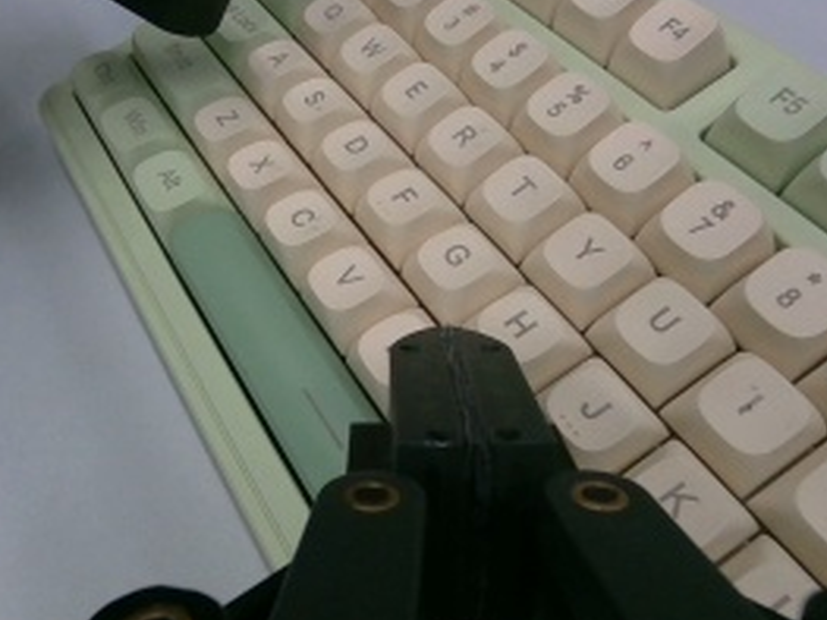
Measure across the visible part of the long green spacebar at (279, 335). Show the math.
Actual size ≈ 1.7 cm
Opposite edges: (234, 364), (309, 317)
Size in pixels = √((309 − 234)² + (364 − 317)²) = 89 px
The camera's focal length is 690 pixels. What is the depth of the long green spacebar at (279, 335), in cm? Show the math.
Depth = focal length × actual size / size in pixels = 690 × 1.7 / 89 = 13.2 cm
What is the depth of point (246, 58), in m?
0.17
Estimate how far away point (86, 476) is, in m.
0.15
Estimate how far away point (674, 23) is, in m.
0.13
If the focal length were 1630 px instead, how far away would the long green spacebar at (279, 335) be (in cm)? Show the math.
Depth = focal length × actual size / size in pixels = 1630 × 1.7 / 89 = 31.1 cm
